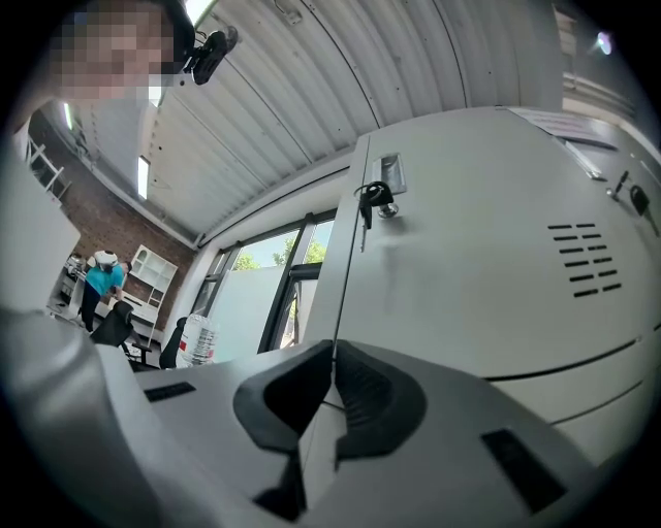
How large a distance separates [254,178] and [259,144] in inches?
18.94

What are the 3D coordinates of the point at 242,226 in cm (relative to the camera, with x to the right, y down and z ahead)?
(-135.8, -56.6, 209.4)

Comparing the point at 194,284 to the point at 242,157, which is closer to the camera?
the point at 242,157

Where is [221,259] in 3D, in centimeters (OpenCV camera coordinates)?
(-245.0, -10.9, 298.6)

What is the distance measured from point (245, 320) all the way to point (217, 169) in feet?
6.30

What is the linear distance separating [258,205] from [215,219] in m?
1.57

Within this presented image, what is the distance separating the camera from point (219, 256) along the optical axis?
302.4 cm

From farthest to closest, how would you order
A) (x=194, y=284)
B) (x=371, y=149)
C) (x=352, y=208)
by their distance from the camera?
(x=194, y=284) → (x=371, y=149) → (x=352, y=208)

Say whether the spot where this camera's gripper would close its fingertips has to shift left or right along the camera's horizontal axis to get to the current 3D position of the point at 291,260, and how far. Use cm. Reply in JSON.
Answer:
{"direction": "left", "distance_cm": 36.9}

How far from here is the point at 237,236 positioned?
2395 millimetres

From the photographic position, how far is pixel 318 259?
4.551 ft

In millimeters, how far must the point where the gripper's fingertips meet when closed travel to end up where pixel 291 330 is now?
1305

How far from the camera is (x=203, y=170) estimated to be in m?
1.58

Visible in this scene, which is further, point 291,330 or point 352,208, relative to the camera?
point 291,330

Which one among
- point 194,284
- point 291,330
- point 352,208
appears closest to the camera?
point 352,208

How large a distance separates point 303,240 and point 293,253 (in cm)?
16.8

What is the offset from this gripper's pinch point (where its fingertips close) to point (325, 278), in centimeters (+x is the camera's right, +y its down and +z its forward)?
(0.0, -3.9, 4.2)

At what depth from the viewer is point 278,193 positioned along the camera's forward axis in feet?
5.22

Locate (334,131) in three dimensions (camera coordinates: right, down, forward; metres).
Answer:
(0.004, -1.153, 1.110)

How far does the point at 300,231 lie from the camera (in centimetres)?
154.7

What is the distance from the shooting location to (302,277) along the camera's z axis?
4.199 ft

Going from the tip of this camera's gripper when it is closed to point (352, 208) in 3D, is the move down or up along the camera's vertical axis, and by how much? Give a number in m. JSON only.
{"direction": "up", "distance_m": 0.121}

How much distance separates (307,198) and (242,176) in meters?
1.01

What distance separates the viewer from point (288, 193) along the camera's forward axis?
5.139 feet

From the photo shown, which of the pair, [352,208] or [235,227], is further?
[235,227]

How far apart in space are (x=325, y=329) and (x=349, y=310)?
0.03m

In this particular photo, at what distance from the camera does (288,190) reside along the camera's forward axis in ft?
5.04
